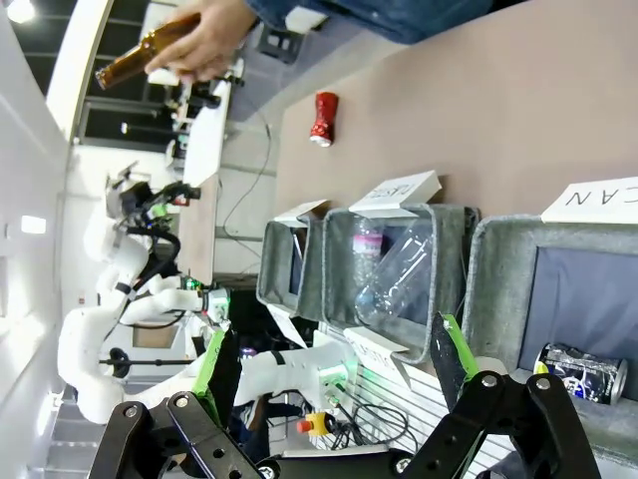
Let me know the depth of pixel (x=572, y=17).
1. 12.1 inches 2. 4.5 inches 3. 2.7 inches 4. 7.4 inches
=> 1.
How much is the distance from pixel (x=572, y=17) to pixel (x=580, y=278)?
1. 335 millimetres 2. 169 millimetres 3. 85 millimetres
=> 1.
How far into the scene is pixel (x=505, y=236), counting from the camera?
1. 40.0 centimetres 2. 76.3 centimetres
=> 1.
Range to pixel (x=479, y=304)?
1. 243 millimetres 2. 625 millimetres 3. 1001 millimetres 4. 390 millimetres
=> 4.
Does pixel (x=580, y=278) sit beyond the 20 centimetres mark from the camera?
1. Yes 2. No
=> 1.
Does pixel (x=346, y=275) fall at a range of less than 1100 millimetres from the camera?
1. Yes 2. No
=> 1.
